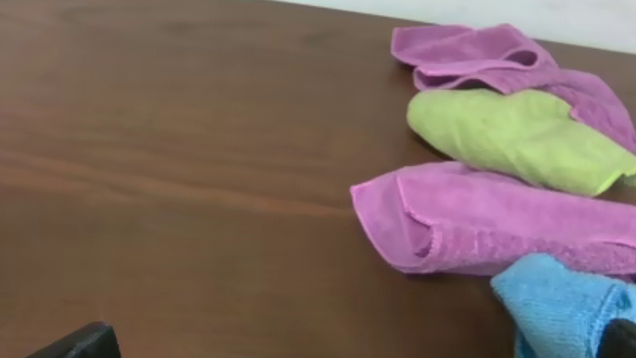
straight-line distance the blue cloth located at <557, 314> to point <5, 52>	18.4 in
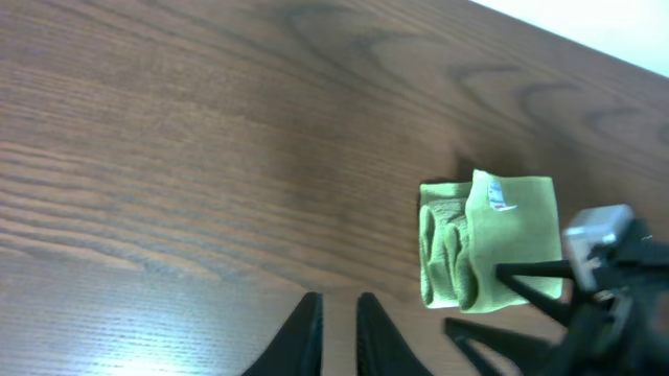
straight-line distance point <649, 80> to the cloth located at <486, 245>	16.0 in
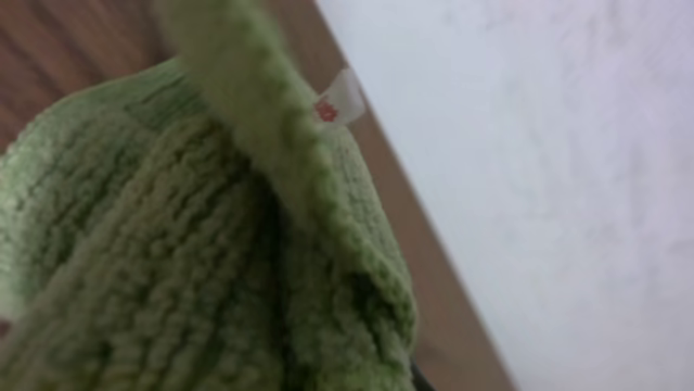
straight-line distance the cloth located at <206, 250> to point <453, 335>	13.1 in
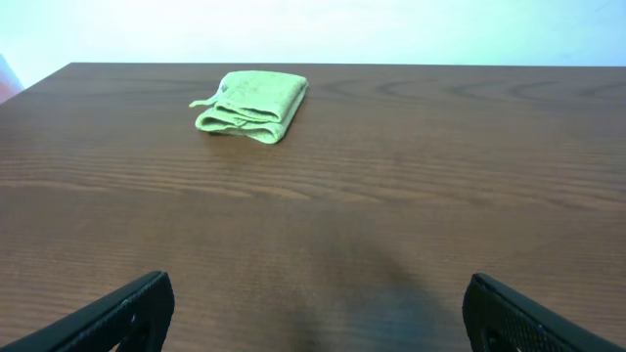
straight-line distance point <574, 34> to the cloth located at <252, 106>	22.4 in
